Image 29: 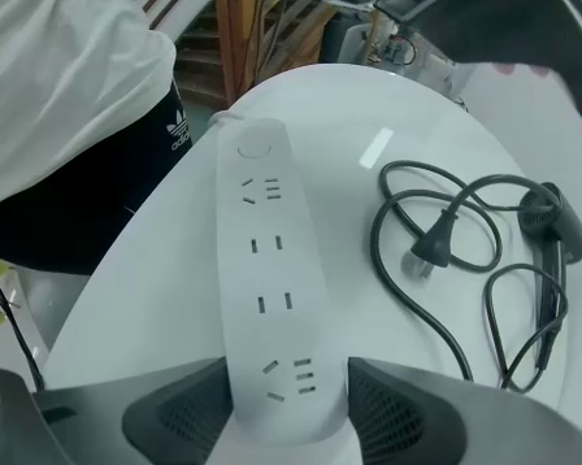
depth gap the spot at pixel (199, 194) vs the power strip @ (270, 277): 1.7 inches.
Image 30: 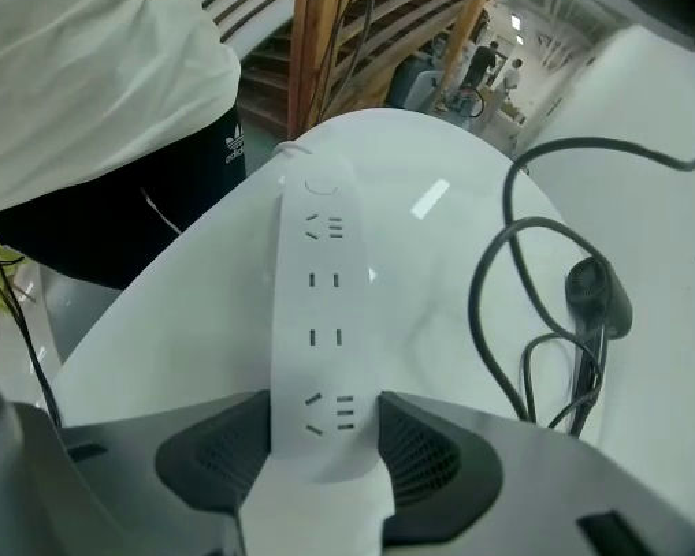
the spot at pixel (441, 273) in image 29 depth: 5.4 inches.
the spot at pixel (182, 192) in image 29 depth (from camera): 5.7 inches.
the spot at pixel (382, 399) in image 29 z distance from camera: 2.3 inches.
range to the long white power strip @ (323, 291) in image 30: 4.3 inches.
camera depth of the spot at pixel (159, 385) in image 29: 2.1 inches.
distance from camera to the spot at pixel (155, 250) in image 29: 4.8 inches.
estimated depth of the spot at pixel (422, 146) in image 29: 8.2 inches.
